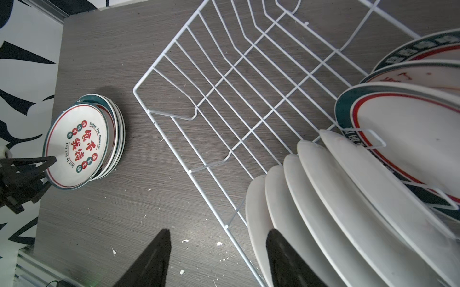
Measured sideways from the fingers, the position of the dish rack @ (237, 27) is 3cm right.
Projected onto the approach axis, the distance from the fingertips to the dish rack @ (237, 27) comes to 34cm.
Relative to where the jaws point in the wrist view, the dish rack @ (237, 27) is 14cm up.
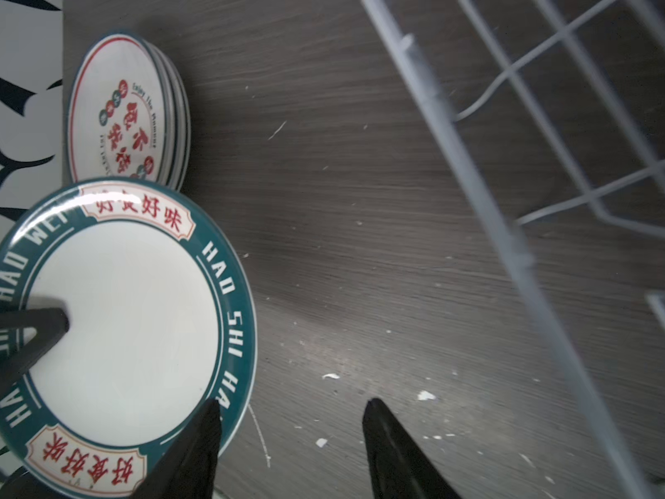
Measured sideways from the fingers, the position of the dish rack @ (424, 85) is 9cm right.
Projected onto the approach axis, the distance from the fingertips to the lettered plate @ (116, 252) comes to 10cm.
Relative to where the jaws point in the wrist view, the dish rack @ (424, 85) is 10cm up.
